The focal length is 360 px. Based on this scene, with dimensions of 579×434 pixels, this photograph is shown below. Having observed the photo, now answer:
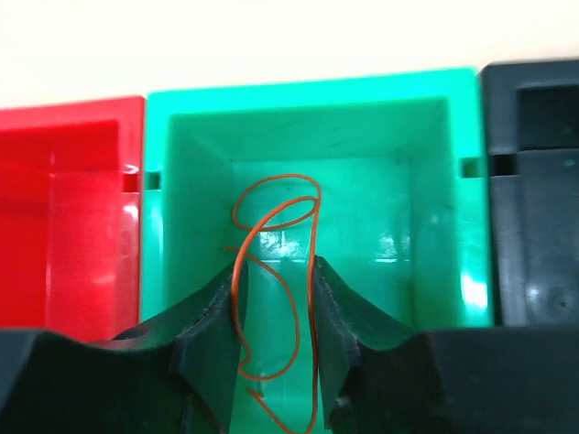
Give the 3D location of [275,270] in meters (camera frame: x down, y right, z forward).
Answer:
(0.030, -0.008, 0.201)

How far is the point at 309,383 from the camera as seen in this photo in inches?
7.61

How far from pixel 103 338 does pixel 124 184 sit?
4.93 inches

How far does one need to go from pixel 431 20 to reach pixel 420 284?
146 millimetres

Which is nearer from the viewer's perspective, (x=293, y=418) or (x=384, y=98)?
(x=384, y=98)

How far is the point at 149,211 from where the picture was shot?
0.433ft

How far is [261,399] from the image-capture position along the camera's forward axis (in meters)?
0.195

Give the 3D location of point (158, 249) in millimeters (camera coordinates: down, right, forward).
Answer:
(12, -47, 131)

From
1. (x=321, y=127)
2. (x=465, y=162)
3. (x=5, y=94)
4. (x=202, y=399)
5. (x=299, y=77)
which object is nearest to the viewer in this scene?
(x=202, y=399)

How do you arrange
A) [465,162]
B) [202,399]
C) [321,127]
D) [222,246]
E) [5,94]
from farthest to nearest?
[5,94]
[222,246]
[321,127]
[465,162]
[202,399]

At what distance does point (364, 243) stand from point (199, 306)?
0.121 m

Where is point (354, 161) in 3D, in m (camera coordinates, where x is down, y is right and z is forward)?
(-0.030, 0.035, 0.199)

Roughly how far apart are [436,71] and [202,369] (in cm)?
11.7

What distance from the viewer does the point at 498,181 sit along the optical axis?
116mm

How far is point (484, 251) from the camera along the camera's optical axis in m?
0.116

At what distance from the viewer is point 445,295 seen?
135 millimetres

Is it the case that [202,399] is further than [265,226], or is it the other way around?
[265,226]

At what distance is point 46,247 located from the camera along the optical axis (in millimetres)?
221

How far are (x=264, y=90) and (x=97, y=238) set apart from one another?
15.1 cm

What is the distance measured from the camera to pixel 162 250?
13.1 cm

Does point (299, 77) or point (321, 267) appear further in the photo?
point (299, 77)

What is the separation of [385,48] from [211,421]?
20.1 centimetres

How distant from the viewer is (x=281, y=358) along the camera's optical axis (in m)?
0.197
